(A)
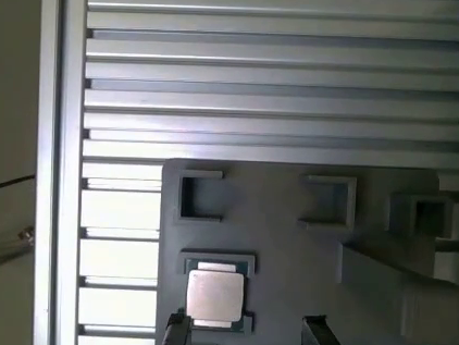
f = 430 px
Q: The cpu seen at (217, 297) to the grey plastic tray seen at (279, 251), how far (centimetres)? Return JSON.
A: {"value_cm": 6.0}
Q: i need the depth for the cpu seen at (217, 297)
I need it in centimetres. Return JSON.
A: {"value_cm": 31.7}
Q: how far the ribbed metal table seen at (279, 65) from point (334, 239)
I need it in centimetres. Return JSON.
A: {"value_cm": 14.3}
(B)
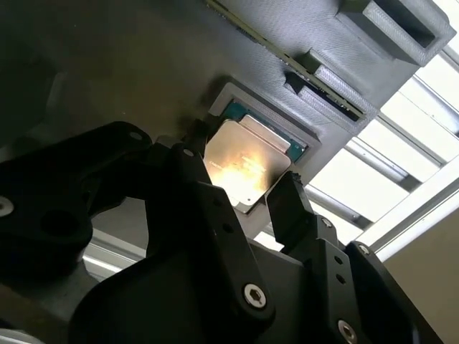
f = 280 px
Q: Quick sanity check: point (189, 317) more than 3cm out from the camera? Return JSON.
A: {"value": true}
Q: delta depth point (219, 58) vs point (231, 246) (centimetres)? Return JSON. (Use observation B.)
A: {"value_cm": 5.8}
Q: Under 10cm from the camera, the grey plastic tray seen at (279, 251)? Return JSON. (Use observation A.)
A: {"value": false}
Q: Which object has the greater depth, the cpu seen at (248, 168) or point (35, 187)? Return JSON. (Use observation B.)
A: {"value": "cpu seen at (248, 168)"}
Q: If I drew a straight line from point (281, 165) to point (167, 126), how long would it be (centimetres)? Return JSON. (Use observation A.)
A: {"value_cm": 9.5}
